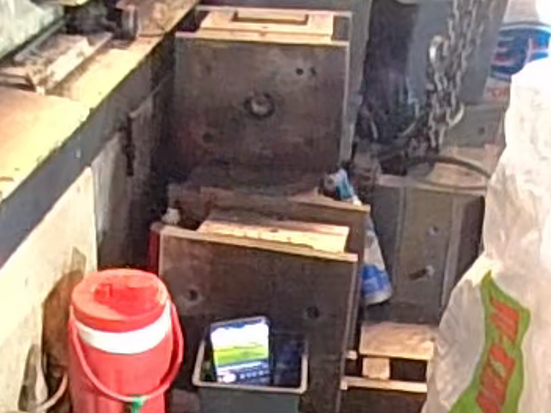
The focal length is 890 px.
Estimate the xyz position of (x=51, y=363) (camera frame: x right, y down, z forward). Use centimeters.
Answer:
(-27.6, 19.3, 108.1)

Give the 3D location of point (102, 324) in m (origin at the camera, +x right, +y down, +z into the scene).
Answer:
(-0.195, 0.133, 0.999)

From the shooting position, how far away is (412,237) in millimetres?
1551

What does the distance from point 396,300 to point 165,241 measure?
590 millimetres

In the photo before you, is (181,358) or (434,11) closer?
(181,358)

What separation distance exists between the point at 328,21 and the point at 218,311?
0.55 metres

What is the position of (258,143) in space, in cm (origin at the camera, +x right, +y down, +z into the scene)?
(-2.7, -9.6, 139.5)

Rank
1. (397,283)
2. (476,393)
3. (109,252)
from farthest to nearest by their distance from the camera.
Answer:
(397,283), (109,252), (476,393)

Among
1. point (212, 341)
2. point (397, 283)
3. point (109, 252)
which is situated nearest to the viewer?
point (212, 341)

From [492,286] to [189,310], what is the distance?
1.339 feet

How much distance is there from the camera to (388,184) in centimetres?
153.6

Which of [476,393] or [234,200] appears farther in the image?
[234,200]

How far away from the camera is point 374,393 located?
128.4 centimetres

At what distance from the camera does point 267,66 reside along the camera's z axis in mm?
1348

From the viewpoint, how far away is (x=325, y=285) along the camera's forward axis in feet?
3.64

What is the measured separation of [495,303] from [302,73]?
0.57 metres

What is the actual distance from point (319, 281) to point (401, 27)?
2.253ft

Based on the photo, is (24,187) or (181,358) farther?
(181,358)

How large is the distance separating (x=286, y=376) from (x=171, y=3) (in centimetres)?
80.4

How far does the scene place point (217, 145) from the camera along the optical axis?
4.596ft

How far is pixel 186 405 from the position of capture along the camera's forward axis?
3.721 ft

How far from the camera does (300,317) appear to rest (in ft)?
3.65

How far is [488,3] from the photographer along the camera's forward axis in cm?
149.0
